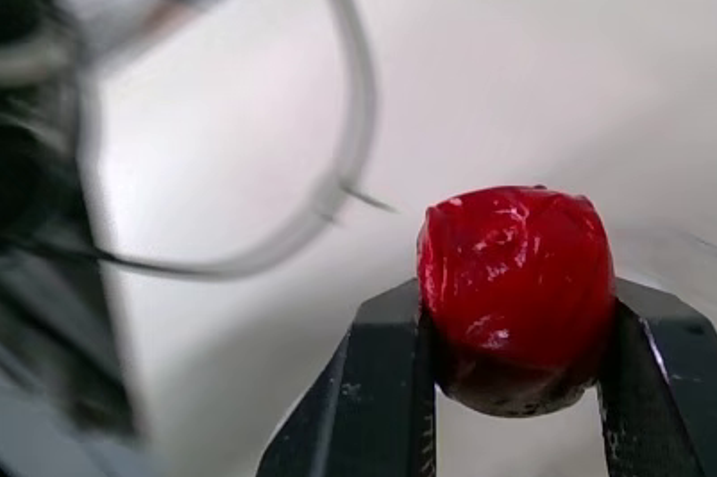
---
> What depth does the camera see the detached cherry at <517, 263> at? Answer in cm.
8.0 centimeters
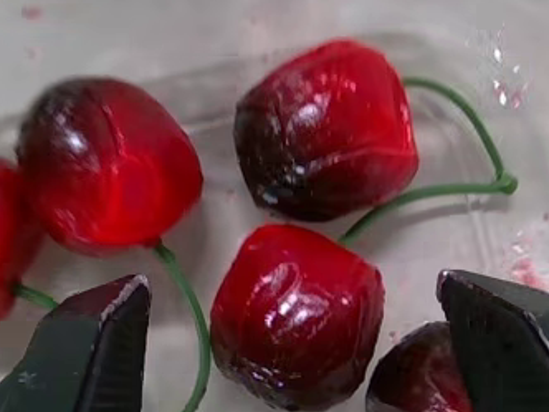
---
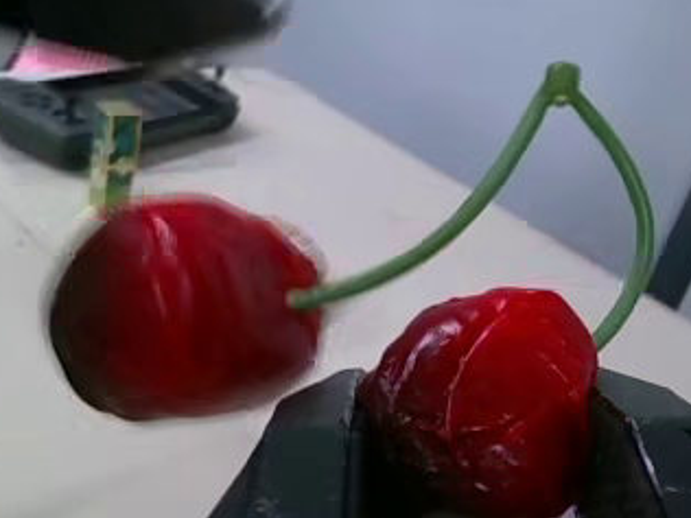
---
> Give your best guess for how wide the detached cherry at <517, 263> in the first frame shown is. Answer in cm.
2.2 centimeters
